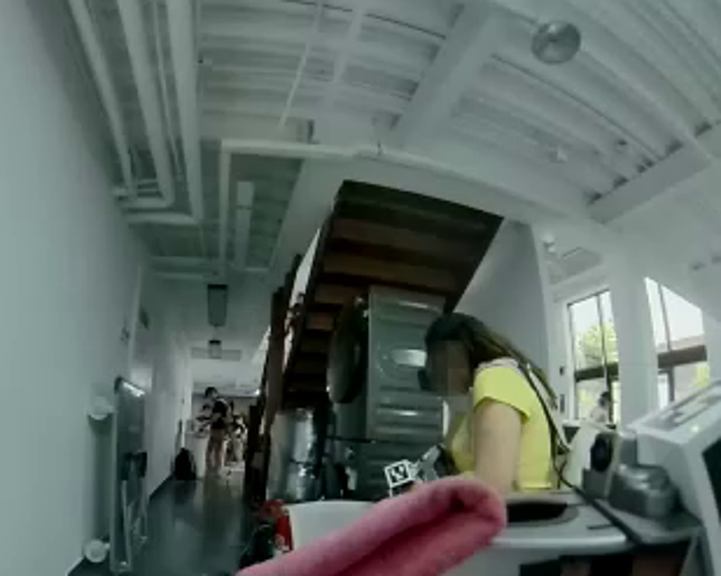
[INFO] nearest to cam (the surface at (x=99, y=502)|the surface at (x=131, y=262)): The surface at (x=99, y=502)
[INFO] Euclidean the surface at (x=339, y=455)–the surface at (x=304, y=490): 0.6 metres
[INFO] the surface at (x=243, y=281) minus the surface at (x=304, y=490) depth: 1.2 metres
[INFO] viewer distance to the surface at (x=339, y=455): 1.9 metres
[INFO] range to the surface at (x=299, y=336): 3.1 metres
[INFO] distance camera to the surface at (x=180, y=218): 2.2 metres
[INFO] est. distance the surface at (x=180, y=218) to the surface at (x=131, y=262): 0.5 metres
